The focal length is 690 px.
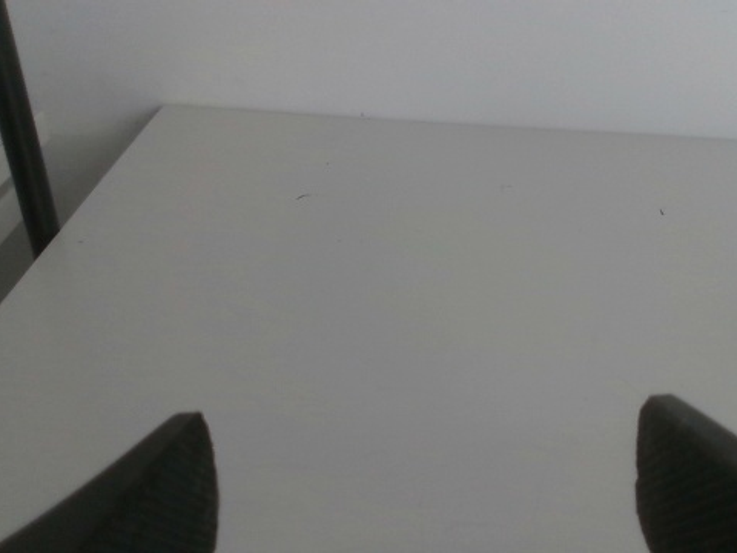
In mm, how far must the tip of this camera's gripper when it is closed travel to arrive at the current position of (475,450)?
203

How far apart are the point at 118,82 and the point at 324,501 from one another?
469mm

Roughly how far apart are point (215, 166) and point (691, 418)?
48.0 cm

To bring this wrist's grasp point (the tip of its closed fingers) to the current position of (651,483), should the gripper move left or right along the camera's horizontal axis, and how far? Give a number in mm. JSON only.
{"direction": "right", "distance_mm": 35}

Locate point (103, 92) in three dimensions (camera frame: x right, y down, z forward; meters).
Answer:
(-0.232, -0.161, 0.628)

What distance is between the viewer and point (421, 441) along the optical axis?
1.039 ft

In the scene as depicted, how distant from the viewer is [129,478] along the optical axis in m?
0.094

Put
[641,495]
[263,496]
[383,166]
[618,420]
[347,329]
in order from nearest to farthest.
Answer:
[641,495], [263,496], [618,420], [347,329], [383,166]

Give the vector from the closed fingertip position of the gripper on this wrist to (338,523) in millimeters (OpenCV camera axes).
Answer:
(-23, 67, 159)

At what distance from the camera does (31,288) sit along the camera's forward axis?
15.89 inches

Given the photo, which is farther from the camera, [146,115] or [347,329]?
[146,115]

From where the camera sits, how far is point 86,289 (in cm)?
40.3

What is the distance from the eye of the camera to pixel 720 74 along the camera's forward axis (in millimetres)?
579

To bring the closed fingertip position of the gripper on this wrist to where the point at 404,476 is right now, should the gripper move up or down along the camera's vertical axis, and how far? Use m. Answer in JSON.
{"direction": "down", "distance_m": 0.055}

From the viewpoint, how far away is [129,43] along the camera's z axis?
60.3 centimetres

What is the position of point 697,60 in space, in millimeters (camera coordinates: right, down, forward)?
(278, -182, 575)

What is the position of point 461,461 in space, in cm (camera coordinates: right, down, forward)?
(4.1, 8.2, 30.7)

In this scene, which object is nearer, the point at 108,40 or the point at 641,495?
the point at 641,495

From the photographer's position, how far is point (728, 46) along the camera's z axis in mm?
567

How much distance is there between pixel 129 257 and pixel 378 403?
0.632 ft

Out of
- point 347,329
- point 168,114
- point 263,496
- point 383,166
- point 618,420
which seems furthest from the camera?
point 168,114

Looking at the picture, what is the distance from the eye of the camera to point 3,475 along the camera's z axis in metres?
0.293

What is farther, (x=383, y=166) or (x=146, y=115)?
(x=146, y=115)

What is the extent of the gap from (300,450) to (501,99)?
401mm

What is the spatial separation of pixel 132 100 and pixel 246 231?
0.801 ft

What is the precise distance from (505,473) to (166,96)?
0.471 metres

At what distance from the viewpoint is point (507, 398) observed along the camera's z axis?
342 millimetres
